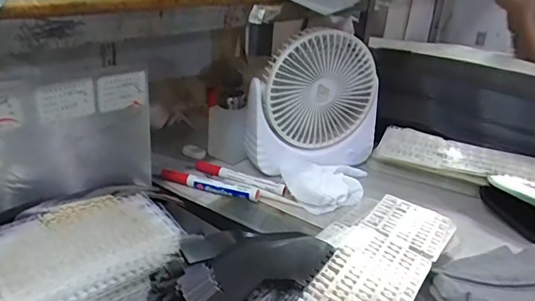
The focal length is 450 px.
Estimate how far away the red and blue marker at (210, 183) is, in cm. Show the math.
Edge pixels: (160, 174), (259, 196)
Real size parallel to the image plane ~ 13.5 cm
Size in the image = sqrt((259 - 160)**2 + (196 - 174)**2) = 101 px
Depth = focal length * real size / size in the image = 450 * 13.5 / 101 = 60.1 cm
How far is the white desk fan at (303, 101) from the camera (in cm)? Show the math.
Edge pixels: (317, 27), (317, 164)
Real size parallel to the image plane ~ 19.0 cm
Size in the image = 164 - 27 = 137 px
Depth = focal length * real size / size in the image = 450 * 19.0 / 137 = 62.4 cm
